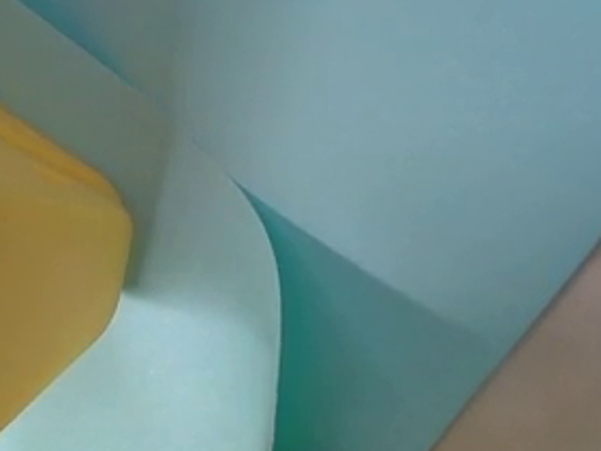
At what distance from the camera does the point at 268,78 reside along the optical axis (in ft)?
0.306

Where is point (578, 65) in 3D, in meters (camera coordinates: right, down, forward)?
(0.026, -0.015, 0.079)

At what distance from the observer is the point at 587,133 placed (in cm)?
7.9

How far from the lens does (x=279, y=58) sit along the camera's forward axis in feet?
0.304

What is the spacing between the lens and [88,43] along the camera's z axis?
4.09 inches

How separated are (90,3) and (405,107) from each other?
44 mm

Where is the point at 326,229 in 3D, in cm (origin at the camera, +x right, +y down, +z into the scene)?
(0.3, 0.0, 9.1)

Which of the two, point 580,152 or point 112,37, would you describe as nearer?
point 580,152

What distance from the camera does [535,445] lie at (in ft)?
0.271

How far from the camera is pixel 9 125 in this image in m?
0.100

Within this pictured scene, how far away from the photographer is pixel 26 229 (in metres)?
0.076

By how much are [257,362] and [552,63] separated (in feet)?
0.146

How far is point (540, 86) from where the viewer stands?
8.0 cm

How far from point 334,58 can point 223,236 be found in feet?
0.077

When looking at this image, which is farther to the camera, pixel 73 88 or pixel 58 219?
pixel 73 88

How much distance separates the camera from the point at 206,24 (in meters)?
0.096

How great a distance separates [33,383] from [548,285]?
5.3 centimetres

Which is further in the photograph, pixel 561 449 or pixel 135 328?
pixel 135 328

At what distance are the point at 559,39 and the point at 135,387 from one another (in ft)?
0.208

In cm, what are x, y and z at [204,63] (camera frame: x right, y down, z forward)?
(-1.1, -1.9, 9.7)
